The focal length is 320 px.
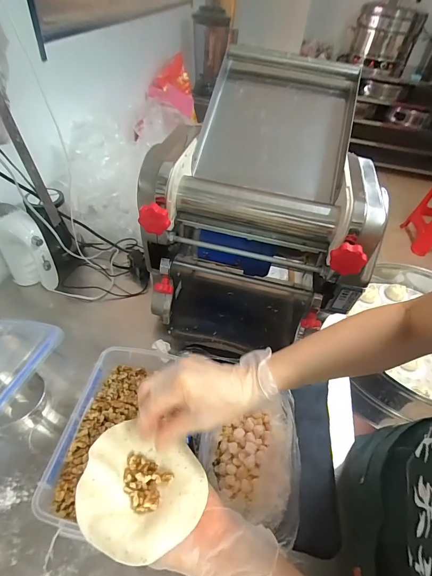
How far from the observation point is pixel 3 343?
659mm

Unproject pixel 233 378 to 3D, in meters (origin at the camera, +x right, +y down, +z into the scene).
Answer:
(0.018, 0.095, 0.335)

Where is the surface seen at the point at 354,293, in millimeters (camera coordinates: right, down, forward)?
(216, 8, 498)

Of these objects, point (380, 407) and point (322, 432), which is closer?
point (322, 432)

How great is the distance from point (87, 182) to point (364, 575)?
2.697 feet

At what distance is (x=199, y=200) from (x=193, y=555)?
428 mm

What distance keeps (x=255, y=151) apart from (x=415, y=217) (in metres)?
2.296

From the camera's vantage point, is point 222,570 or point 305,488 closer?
point 222,570

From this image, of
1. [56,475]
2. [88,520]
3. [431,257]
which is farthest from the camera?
[431,257]

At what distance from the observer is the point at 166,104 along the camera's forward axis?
1329 mm

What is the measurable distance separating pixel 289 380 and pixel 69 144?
0.808 metres

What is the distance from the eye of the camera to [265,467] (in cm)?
48.9

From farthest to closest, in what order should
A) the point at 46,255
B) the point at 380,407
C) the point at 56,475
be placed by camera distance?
the point at 380,407, the point at 46,255, the point at 56,475

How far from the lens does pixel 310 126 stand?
1.933 ft

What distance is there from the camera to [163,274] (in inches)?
22.77

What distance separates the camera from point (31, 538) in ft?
1.412

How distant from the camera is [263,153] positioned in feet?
1.887

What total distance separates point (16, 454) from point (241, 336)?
46.1 cm

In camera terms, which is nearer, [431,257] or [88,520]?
[88,520]

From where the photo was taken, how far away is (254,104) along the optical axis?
0.589m

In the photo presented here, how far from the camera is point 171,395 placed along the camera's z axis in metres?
0.319

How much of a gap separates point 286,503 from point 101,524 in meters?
0.268

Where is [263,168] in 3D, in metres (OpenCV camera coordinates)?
(0.085, -0.215, 0.573)
